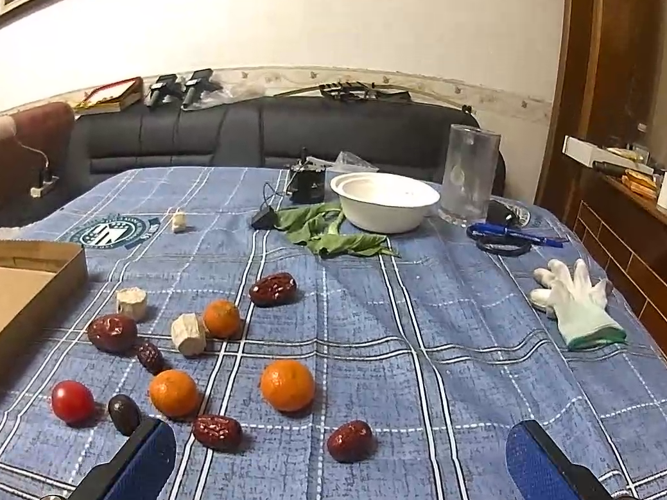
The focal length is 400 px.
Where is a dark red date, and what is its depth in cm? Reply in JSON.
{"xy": [271, 291], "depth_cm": 35.1}
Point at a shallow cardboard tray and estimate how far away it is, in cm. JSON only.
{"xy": [22, 280], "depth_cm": 35.2}
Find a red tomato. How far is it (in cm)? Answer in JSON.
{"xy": [72, 401], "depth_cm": 21.2}
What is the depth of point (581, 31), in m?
0.918
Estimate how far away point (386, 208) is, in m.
0.465
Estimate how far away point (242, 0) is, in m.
1.237
